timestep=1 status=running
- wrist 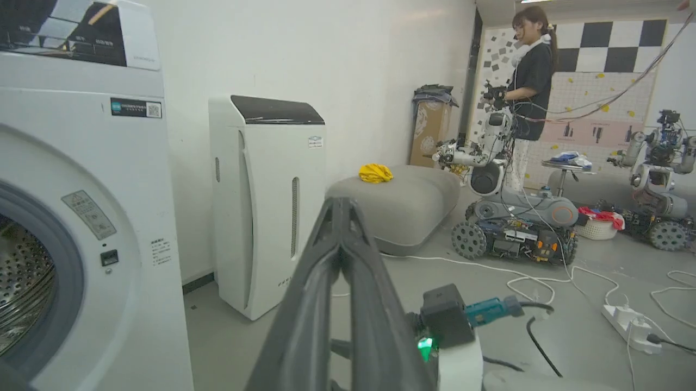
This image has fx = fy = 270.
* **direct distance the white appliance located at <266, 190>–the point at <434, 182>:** 1.19 m
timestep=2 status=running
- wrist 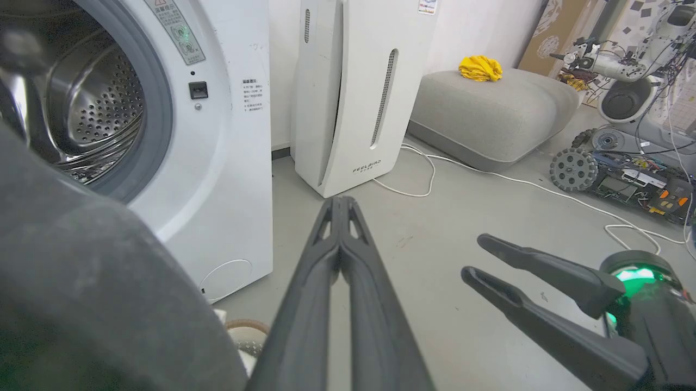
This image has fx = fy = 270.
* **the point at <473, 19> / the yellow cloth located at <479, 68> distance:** 0.46 m
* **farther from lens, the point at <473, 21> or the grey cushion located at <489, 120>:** the point at <473, 21>
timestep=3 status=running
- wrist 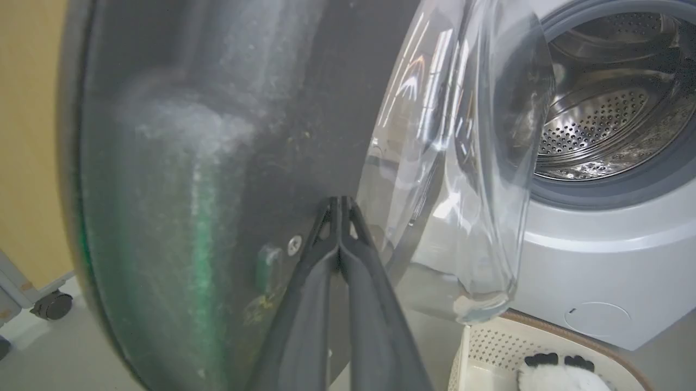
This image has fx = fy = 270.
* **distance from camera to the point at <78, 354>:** 0.53 m
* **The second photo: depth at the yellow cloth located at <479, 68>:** 1.25 m
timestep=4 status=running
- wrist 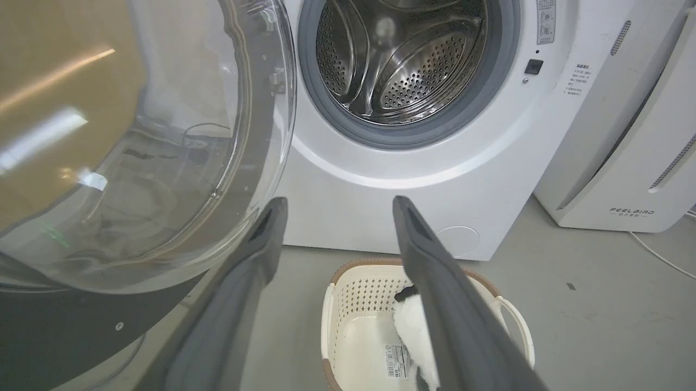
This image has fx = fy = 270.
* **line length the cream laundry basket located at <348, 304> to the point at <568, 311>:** 0.53 m
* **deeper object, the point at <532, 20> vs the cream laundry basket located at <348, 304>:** the cream laundry basket located at <348, 304>
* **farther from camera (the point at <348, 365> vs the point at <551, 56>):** the point at <348, 365>
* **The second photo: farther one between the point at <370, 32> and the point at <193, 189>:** the point at <370, 32>
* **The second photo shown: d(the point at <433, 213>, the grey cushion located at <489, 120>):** 0.52 m
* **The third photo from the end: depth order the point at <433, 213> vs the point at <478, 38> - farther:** the point at <478, 38>
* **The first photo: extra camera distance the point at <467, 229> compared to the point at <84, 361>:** 1.06 m
